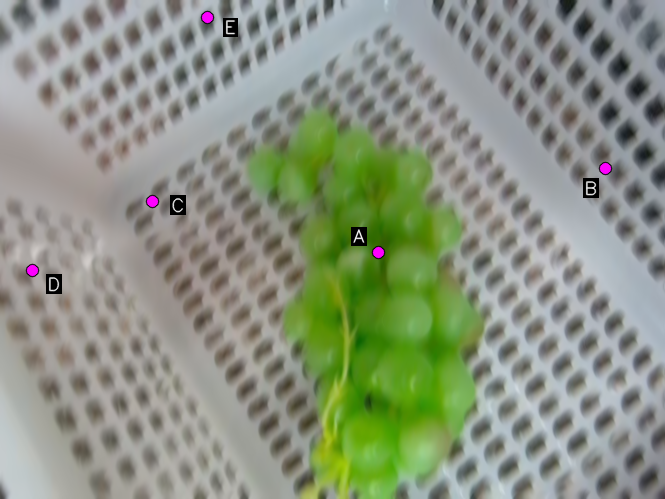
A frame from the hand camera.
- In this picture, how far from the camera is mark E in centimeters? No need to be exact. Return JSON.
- {"estimate_cm": 22}
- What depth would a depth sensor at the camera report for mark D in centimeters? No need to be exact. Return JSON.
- {"estimate_cm": 17}
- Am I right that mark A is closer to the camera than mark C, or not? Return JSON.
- {"estimate": true}
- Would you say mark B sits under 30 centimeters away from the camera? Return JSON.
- {"estimate": true}
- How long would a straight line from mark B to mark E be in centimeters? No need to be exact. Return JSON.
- {"estimate_cm": 19}
